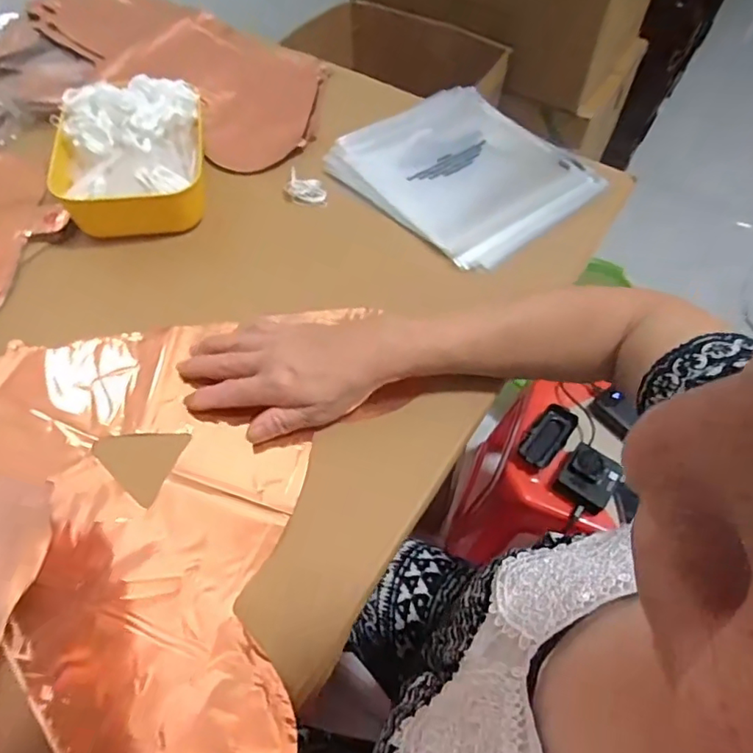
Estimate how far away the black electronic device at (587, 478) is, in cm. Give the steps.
Edges: (562, 464), (613, 494)
Real size ~ 8.1 cm
Apparent size = sqrt((613 - 562)**2 + (494 - 464)**2) = 59 px
Focal length ~ 550 px
Distance from the camera = focal length * real size / apparent size = 550 * 8.1 / 59 = 75.5 cm
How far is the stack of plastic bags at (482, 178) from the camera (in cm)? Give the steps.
Edges: (325, 158), (605, 186)
Real size ~ 31.1 cm
Apparent size = sqrt((605 - 325)**2 + (186 - 158)**2) = 281 px
Distance from the camera = focal length * real size / apparent size = 550 * 31.1 / 281 = 60.9 cm
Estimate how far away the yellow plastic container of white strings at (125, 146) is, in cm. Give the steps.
Edges: (139, 74), (139, 236)
Real size ~ 16.2 cm
Apparent size = 236 - 74 = 162 px
Distance from the camera = focal length * real size / apparent size = 550 * 16.2 / 162 = 55.0 cm
